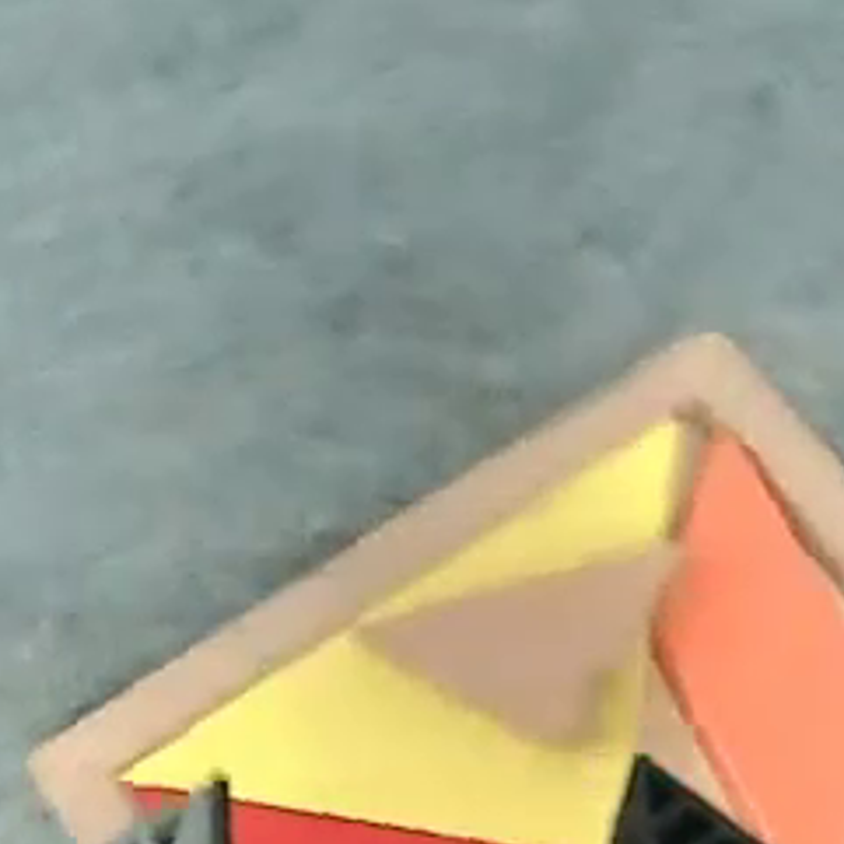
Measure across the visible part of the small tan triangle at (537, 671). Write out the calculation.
Real size ≈ 2.4 cm
Edge pixels: (515, 583), (554, 739)
Apparent size = √((554 - 515)² + (739 - 583)²) = 161 px
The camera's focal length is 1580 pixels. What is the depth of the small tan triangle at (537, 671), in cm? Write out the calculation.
Depth = focal length × real size / apparent size = 1580 × 2.4 / 161 = 23.6 cm
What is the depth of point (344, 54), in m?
0.272
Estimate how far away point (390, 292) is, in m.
0.256
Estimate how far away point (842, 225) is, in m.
0.255
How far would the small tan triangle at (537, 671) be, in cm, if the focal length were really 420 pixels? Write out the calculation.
Depth = focal length × real size / apparent size = 420 × 2.4 / 161 = 6.3 cm
